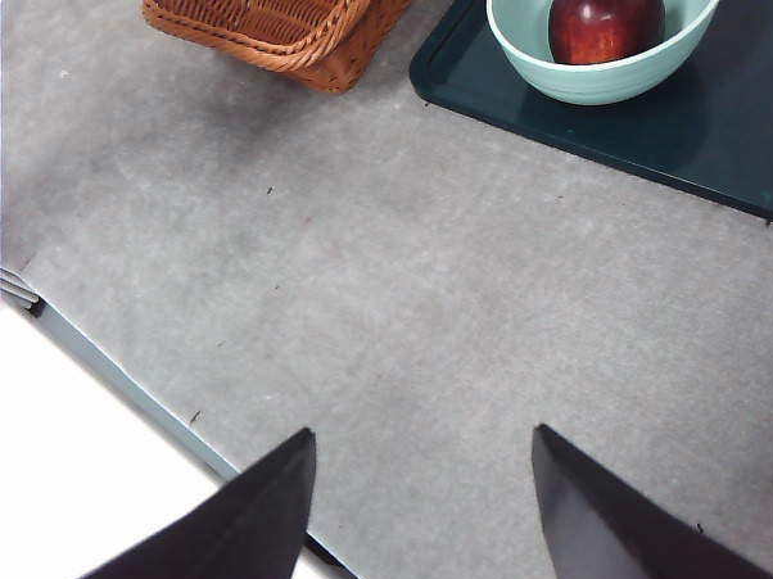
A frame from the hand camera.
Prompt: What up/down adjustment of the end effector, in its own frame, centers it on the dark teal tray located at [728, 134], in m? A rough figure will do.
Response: 0.05 m up

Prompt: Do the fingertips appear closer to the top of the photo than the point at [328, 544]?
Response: yes

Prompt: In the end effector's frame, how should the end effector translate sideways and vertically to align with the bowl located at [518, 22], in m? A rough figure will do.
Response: 0.06 m right, then 0.10 m up

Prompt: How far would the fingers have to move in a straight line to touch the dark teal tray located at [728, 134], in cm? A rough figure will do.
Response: 27 cm

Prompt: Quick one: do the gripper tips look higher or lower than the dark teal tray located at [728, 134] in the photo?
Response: lower

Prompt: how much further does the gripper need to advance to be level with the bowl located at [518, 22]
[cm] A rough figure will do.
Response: 27 cm

